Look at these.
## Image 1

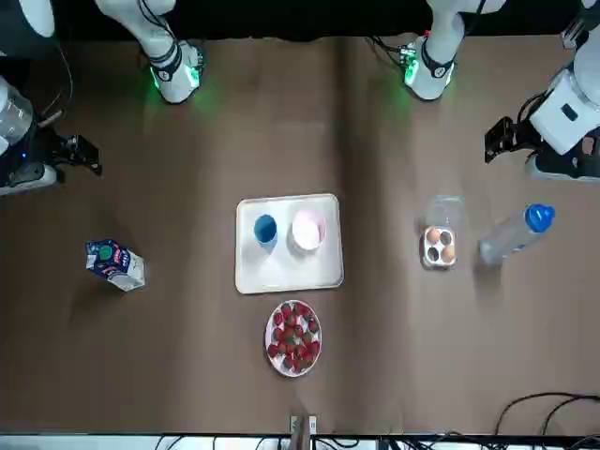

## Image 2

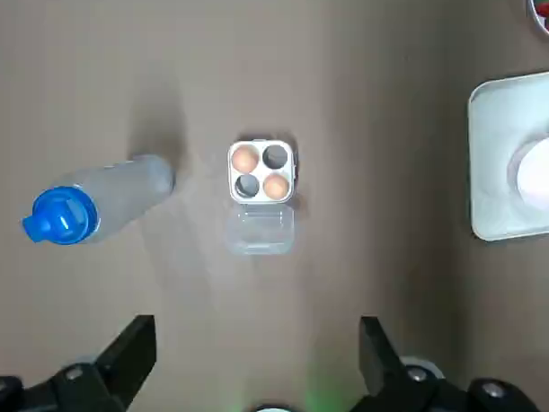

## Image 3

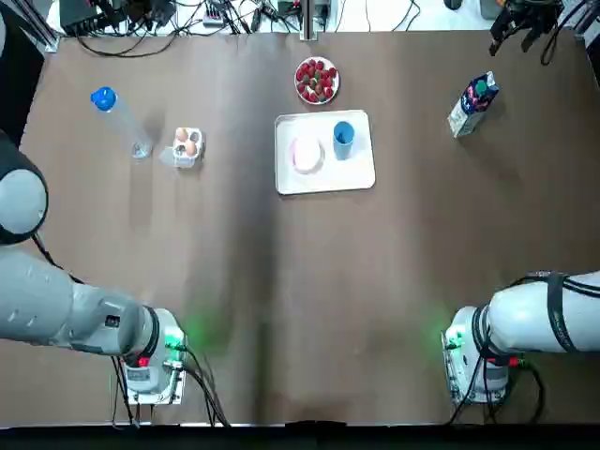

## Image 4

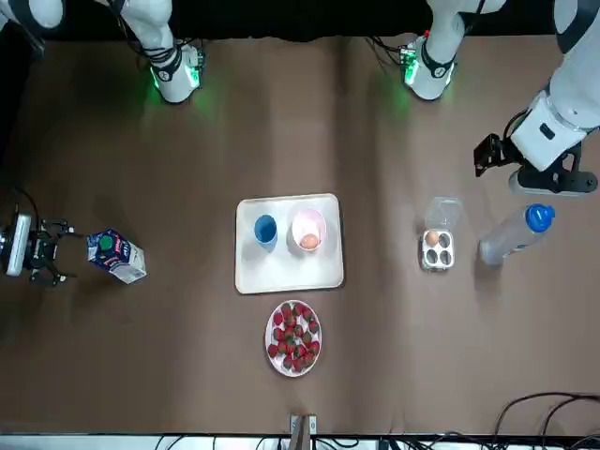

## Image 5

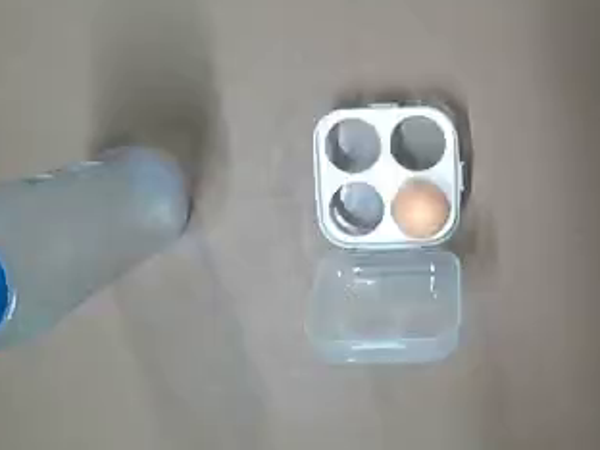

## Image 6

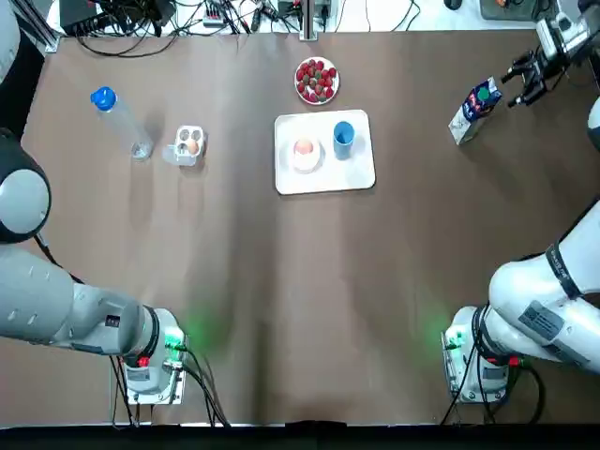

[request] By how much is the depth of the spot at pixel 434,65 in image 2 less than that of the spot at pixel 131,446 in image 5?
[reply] 11.3 centimetres
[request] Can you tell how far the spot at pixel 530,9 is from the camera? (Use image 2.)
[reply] 52.7 centimetres
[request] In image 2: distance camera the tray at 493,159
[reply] 57.7 centimetres
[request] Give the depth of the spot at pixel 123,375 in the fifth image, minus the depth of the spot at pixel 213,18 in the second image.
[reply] 10.6 centimetres
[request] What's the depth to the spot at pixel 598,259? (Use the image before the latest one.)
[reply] 55.0 centimetres
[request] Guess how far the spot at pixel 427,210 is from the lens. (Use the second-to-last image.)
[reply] 52.5 centimetres
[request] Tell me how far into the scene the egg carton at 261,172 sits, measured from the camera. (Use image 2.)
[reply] 56.9 centimetres
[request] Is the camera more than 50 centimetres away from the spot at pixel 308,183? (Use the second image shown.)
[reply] Yes
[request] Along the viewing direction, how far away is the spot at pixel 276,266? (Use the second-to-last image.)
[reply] 60.2 centimetres
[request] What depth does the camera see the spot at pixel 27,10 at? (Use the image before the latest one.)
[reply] 59.8 centimetres
